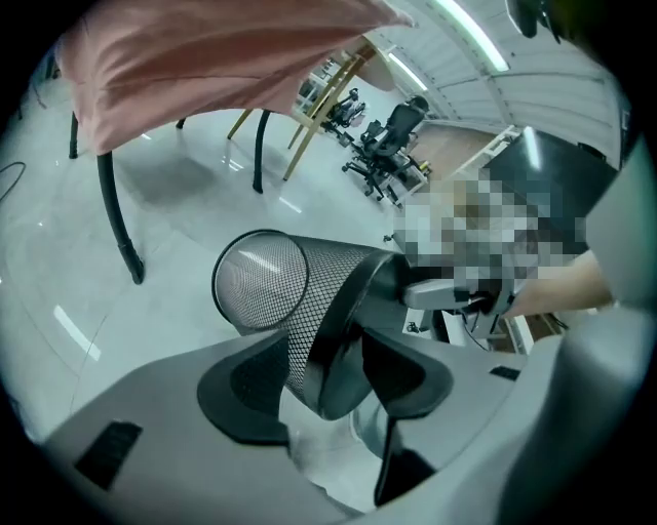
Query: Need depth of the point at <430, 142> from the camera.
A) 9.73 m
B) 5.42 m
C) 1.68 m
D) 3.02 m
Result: D
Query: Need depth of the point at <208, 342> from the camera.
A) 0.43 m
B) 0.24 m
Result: B
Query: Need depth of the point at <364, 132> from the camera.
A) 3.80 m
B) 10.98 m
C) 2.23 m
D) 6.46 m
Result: A
